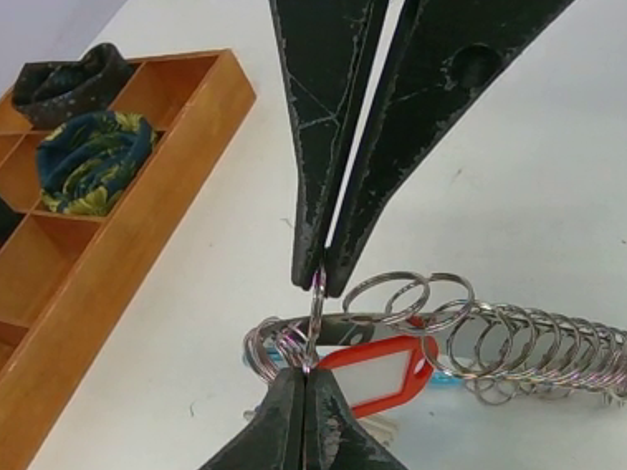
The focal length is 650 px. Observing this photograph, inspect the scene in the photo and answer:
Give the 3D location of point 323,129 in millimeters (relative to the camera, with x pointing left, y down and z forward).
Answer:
(-2, -19, 121)

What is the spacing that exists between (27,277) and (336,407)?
16.10 inches

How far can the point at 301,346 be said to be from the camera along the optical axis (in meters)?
0.16

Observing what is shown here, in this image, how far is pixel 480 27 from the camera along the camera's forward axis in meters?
0.10

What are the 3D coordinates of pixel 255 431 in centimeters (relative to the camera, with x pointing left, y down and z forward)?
(0.9, 3.1, 10.1)

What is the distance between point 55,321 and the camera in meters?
0.39

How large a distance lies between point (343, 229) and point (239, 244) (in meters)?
0.29

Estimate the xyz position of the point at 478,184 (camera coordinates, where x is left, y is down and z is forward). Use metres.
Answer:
(-0.097, -0.029, 0.382)

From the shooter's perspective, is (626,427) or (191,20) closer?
(626,427)

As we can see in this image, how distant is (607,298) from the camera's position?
11.90 inches

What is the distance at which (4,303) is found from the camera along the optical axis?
0.45 metres

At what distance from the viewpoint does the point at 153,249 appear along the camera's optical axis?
45.0cm

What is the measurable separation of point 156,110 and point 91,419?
27.9 centimetres

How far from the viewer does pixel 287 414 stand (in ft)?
0.35

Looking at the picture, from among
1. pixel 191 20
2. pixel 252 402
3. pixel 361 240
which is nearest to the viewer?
pixel 361 240

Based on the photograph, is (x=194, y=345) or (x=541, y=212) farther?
(x=194, y=345)

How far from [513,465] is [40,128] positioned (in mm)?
451

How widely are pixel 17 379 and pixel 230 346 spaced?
12.4 cm

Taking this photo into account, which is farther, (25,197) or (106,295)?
(25,197)

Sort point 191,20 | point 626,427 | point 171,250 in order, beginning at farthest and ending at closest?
point 191,20 > point 171,250 > point 626,427

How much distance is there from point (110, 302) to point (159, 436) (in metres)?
0.11

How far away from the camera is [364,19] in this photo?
0.10 m

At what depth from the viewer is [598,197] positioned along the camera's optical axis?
13.49 inches
